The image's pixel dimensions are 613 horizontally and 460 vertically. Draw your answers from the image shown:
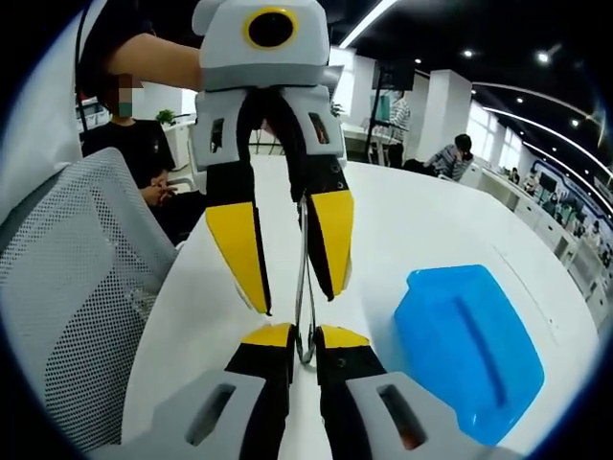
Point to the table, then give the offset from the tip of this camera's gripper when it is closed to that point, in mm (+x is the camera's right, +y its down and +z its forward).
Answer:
(384, 221), offset (126, -83, 199)

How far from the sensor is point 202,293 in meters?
0.172

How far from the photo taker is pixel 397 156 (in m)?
2.133

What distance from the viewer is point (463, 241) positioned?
0.988 feet

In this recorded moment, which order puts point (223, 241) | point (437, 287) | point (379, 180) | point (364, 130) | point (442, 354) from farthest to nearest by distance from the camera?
point (364, 130), point (379, 180), point (437, 287), point (442, 354), point (223, 241)

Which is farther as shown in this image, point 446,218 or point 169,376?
point 446,218

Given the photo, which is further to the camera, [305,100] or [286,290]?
[286,290]

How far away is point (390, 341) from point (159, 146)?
104.9cm

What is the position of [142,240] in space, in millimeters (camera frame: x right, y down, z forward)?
(-188, 7, 174)

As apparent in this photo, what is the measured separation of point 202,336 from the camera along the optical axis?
13.6cm

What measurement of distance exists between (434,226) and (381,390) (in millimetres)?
365

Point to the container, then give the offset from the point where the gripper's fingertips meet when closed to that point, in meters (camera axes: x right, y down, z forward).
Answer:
(431,326), offset (0.085, 0.005, -0.010)

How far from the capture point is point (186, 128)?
2681mm

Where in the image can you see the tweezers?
(304, 279)

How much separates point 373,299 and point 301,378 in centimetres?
10.6

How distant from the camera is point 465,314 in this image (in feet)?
0.542

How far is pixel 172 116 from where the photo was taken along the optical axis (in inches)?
104.51

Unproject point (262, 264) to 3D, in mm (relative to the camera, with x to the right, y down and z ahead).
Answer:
(-18, 12, 80)

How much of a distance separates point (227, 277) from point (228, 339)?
0.234 ft

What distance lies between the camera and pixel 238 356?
0.068 meters
